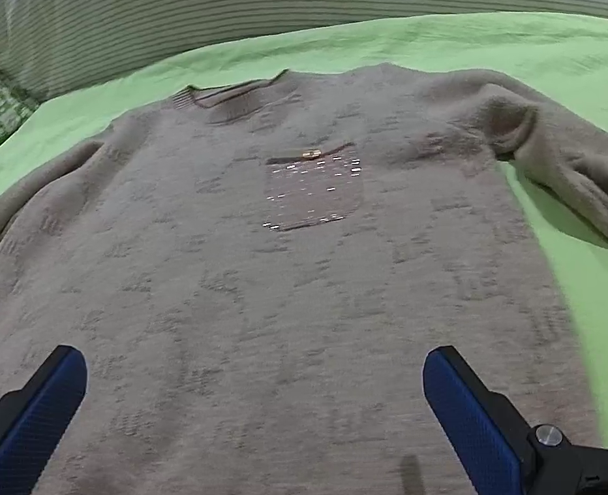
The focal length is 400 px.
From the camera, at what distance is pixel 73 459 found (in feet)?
0.539

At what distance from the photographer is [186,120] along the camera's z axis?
44.4 centimetres

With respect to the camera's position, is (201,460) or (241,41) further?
(241,41)

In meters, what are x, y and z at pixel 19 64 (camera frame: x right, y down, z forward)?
(-0.527, -0.346, 0.564)

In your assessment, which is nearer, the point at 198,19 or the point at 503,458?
the point at 503,458

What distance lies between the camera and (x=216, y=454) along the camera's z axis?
16.8cm

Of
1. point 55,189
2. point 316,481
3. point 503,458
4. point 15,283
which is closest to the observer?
point 503,458

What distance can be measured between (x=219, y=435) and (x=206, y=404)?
1.9 centimetres

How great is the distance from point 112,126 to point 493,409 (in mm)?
501

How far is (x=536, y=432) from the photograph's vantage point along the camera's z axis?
0.072 m

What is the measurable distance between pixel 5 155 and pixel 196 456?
1.951ft

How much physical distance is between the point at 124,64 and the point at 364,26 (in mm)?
384

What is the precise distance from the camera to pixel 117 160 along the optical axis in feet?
1.276

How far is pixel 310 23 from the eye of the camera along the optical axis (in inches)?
19.98

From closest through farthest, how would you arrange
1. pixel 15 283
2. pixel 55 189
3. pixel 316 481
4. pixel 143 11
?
pixel 316 481
pixel 15 283
pixel 55 189
pixel 143 11

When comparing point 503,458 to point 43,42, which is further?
point 43,42

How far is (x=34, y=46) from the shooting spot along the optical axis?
1.751 feet

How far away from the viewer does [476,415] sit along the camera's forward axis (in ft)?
0.277

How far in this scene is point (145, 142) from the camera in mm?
421

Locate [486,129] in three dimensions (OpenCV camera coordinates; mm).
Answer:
(141, -86, 275)

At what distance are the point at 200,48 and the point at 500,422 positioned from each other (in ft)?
1.989

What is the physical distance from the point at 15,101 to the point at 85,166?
425mm

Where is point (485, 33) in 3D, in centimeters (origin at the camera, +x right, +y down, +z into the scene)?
(26.9, -29.6, 47.6)
